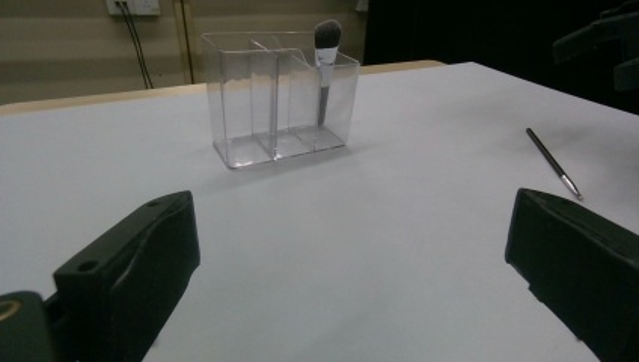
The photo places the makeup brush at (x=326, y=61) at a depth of 0.277 m.
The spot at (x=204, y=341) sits 0.163 m from the camera.
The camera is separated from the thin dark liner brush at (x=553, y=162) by 0.347 m.
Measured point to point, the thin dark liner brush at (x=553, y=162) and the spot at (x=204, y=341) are 0.373 m apart.
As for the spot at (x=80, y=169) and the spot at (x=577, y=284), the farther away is the spot at (x=80, y=169).
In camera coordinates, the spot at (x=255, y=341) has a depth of 0.165 m.
